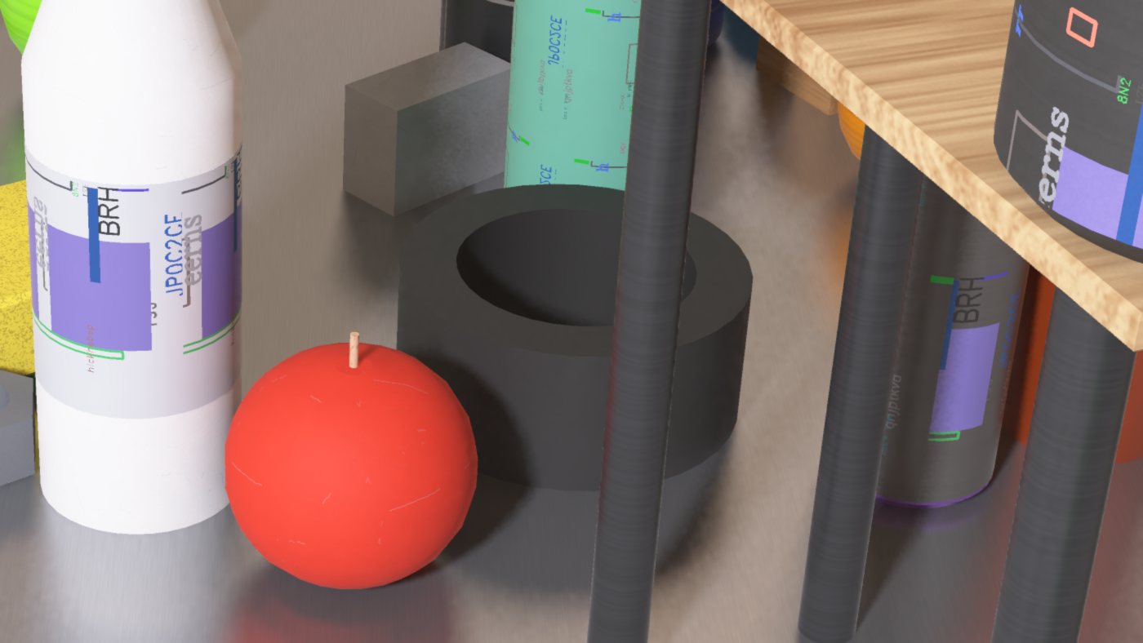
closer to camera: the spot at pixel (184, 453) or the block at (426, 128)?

the spot at pixel (184, 453)

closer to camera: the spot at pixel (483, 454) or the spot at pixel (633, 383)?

the spot at pixel (633, 383)

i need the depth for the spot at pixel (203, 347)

Around 29.0 inches.

